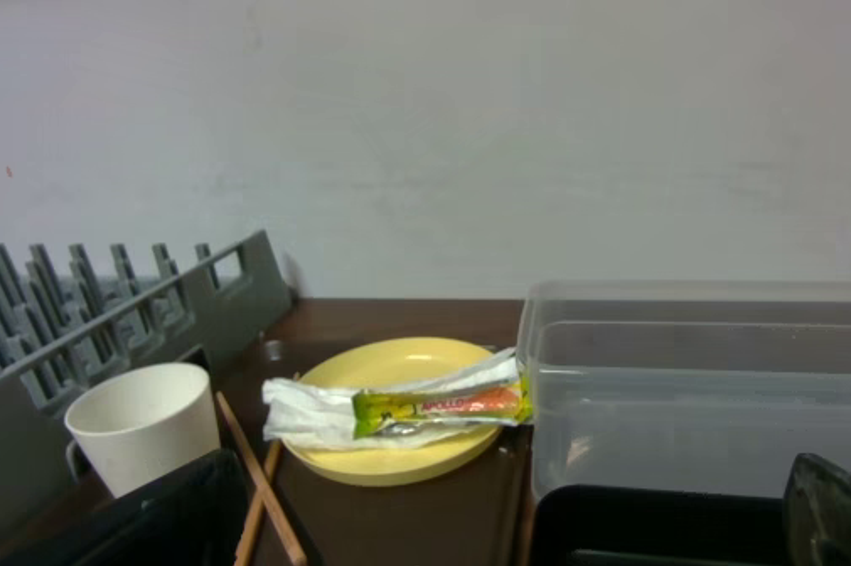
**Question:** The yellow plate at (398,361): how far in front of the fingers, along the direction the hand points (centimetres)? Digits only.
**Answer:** 36.2

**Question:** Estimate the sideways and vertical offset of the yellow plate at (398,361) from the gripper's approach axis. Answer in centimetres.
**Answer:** left by 10.3 and down by 18.8

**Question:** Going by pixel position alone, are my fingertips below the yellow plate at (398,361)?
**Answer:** yes

